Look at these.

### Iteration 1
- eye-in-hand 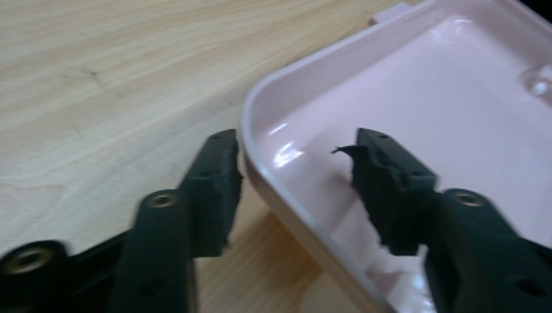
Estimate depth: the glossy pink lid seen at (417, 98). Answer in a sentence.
The distance between the lens and the glossy pink lid seen at (417, 98) is 210 mm.

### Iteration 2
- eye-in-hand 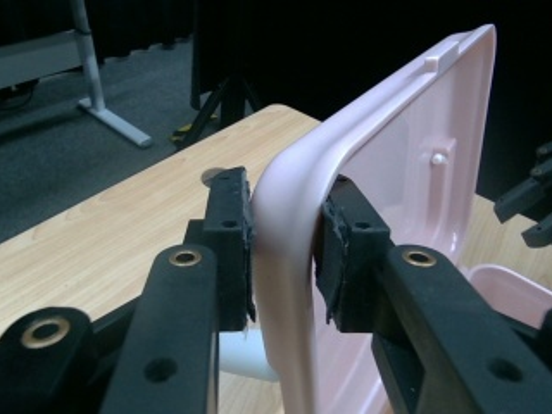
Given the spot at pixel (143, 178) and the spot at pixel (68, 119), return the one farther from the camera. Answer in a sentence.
Of the spot at pixel (143, 178) and the spot at pixel (68, 119), the one farther from the camera is the spot at pixel (68, 119).
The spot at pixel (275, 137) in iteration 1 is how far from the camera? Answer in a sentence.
Relative to the camera, the spot at pixel (275, 137) in iteration 1 sits at a depth of 165 mm.

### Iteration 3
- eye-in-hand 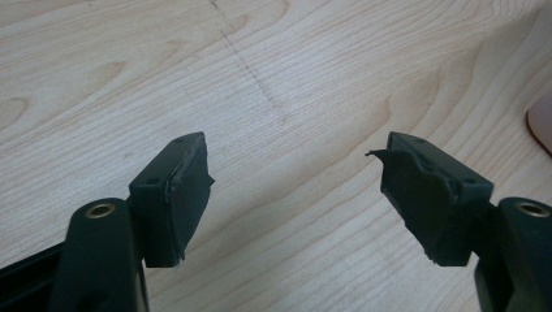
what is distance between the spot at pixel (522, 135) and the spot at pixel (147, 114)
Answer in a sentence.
The Euclidean distance from the spot at pixel (522, 135) to the spot at pixel (147, 114) measures 245 mm.
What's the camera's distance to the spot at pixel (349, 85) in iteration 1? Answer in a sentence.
The distance between the lens and the spot at pixel (349, 85) in iteration 1 is 199 mm.
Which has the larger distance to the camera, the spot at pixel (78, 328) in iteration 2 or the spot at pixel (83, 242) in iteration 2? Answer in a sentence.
Of the spot at pixel (78, 328) in iteration 2 and the spot at pixel (83, 242) in iteration 2, the one farther from the camera is the spot at pixel (83, 242) in iteration 2.
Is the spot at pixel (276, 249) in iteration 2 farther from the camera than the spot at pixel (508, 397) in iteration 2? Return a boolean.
True
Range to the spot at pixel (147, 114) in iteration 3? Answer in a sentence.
The spot at pixel (147, 114) in iteration 3 has a depth from the camera of 154 mm.
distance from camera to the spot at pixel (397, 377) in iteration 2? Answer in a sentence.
Relative to the camera, the spot at pixel (397, 377) in iteration 2 sits at a depth of 72 mm.
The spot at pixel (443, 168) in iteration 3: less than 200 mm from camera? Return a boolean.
True
